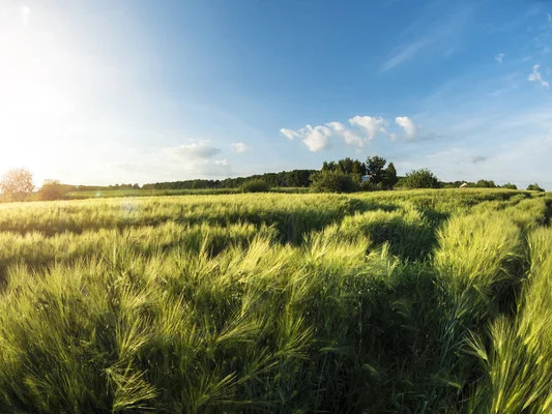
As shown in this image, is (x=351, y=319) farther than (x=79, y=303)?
Yes

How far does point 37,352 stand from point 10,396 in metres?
0.13

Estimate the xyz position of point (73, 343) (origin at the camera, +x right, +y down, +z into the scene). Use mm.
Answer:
(-676, 454, 914)

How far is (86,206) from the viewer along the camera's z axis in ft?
24.8

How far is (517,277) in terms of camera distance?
105 inches

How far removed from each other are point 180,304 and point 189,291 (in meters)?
0.14

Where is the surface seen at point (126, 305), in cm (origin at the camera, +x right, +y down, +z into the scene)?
(-57, 38, 105)

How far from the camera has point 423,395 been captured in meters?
1.15

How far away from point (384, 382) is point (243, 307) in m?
0.74

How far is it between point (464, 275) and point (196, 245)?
280 cm

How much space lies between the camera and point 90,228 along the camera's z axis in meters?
5.06

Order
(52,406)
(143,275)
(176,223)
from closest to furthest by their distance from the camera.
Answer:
(52,406) < (143,275) < (176,223)

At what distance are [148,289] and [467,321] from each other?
6.27 feet

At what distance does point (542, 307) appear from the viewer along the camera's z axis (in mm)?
1533

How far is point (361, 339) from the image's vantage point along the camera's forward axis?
1576mm

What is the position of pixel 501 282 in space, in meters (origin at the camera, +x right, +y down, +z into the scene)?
(2.08, 0.70, 2.66)

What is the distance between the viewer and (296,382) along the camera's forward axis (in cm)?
115

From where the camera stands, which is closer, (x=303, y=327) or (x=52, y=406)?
(x=52, y=406)

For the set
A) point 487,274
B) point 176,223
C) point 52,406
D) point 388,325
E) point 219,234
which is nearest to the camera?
point 52,406

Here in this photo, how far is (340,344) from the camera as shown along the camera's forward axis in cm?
133

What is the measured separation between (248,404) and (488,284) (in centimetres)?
205

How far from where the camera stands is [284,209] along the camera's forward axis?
7126 millimetres
